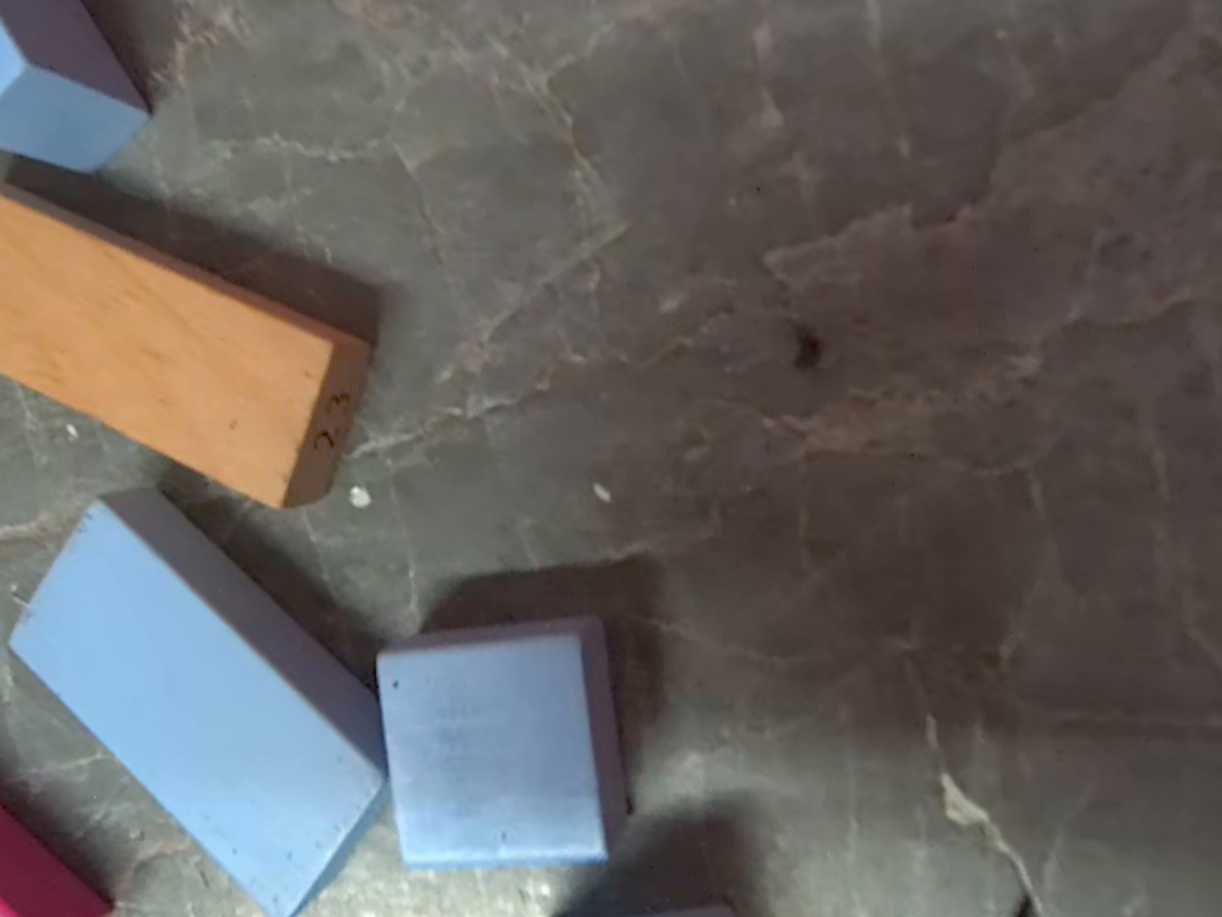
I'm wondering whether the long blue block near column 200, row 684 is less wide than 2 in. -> yes
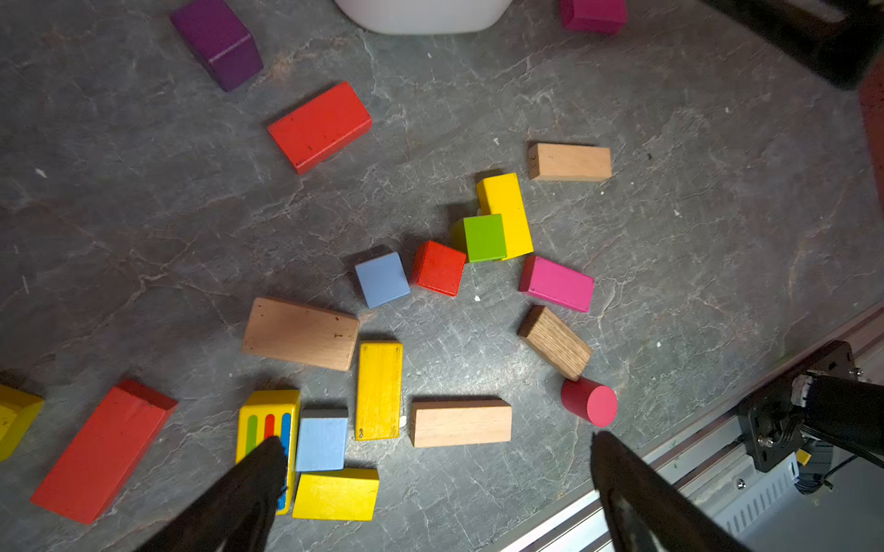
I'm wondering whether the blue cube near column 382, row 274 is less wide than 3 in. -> yes
